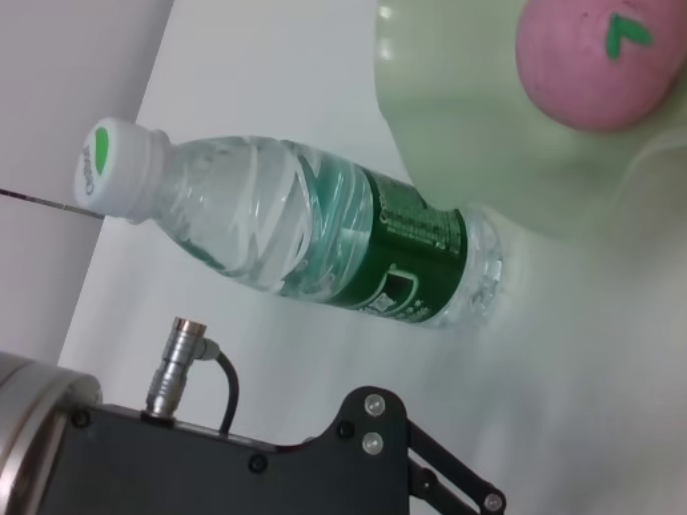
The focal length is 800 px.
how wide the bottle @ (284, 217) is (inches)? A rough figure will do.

approximately 2 inches

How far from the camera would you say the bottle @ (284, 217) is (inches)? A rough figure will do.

approximately 11 inches

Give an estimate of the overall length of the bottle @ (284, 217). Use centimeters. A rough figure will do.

approximately 18 centimeters

